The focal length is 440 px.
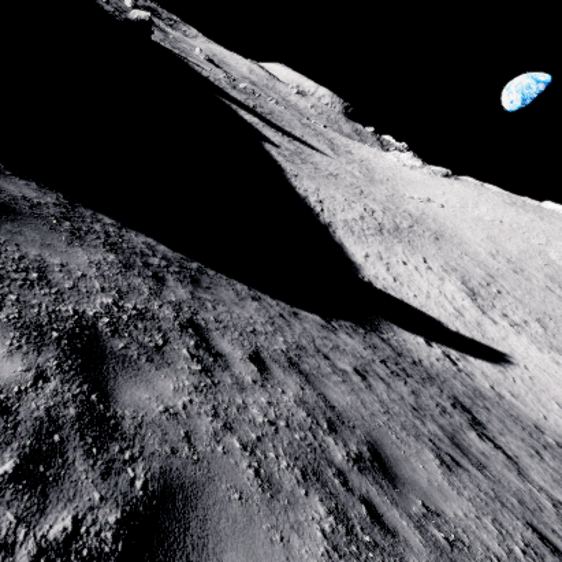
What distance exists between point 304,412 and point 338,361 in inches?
162

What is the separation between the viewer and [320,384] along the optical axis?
7.36m

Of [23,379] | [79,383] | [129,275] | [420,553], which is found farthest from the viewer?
[129,275]

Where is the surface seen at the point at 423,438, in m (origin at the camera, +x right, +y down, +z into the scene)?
(2.34, 2.61, 8.38)

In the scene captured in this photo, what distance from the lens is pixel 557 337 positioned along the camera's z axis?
33731mm

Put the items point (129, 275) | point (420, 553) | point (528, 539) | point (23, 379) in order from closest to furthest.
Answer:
point (23, 379) < point (420, 553) < point (129, 275) < point (528, 539)

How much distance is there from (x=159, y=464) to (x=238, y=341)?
357cm

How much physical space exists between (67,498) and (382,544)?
2928 mm

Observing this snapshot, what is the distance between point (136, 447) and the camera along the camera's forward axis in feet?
10.1

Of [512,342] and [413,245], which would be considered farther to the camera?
[413,245]

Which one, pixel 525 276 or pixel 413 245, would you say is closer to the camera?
pixel 413 245

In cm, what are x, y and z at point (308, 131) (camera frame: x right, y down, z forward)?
(461, -2676, 7658)

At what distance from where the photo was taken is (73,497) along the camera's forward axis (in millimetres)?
2408

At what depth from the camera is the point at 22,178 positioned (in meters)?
6.46

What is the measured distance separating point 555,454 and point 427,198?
54.4 metres

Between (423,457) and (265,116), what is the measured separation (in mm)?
68030

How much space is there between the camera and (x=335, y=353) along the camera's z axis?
10436mm

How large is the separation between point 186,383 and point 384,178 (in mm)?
69779

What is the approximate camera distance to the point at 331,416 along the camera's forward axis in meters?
6.35

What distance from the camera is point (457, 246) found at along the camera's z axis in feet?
154

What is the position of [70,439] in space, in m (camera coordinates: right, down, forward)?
(-1.32, 0.97, 2.71)

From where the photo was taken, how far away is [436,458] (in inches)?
304

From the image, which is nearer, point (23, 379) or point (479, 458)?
point (23, 379)
